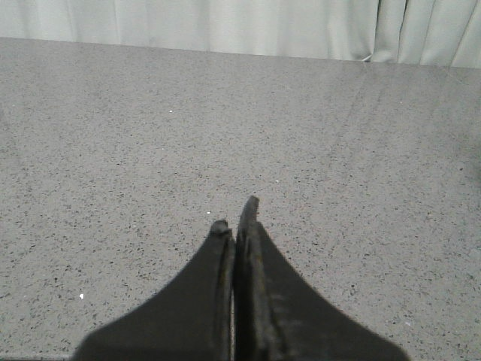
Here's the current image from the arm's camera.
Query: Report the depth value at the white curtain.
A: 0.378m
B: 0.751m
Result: B
